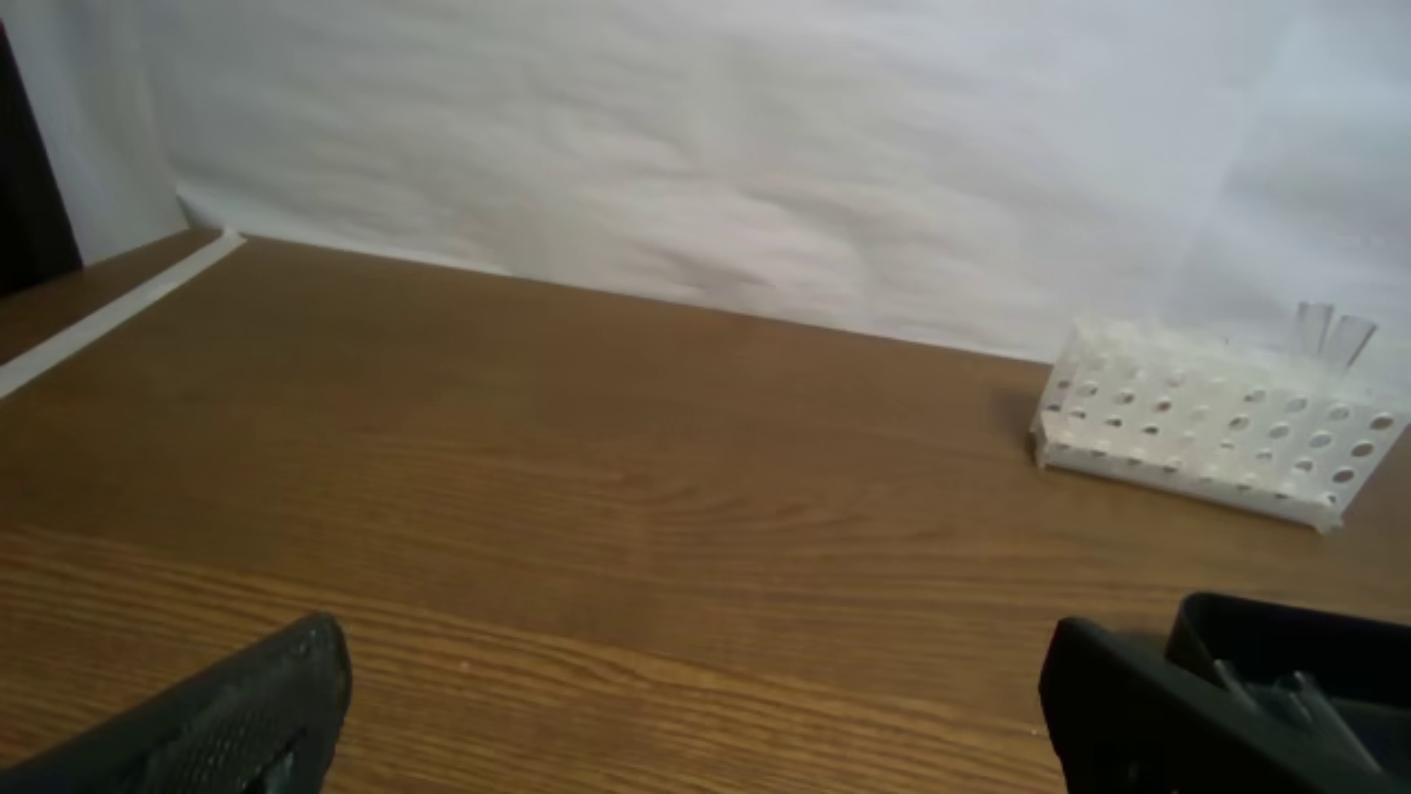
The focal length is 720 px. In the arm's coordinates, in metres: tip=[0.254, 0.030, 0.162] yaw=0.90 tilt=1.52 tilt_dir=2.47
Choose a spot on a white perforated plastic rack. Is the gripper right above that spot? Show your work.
White perforated plastic rack: pixel (1182, 415)
Spot straight below the gripper: below the image
Offset right in the image ≈ 0.301 m
Offset up in the image ≈ 0.313 m
Image right, in the arm's axes = (cos(yaw), sin(yaw)) = (cos(0.90), sin(0.90)) = (0.622, 0.783)
Image up, in the arm's axes = (-sin(yaw), cos(yaw)) = (-0.783, 0.622)
Move = offset right · image right + offset up · image up = 0.301 · (0.622, 0.783) + 0.313 · (-0.783, 0.622) = (-0.058, 0.430) m
Goal = tip + move = (0.254, 0.030) + (-0.058, 0.430) = (0.196, 0.460) m
Distance to move = √((-0.058)² + 0.430²) = 0.434 m
Lined up (within 0.02 m)? 0.434 ≥ 0.02, so no
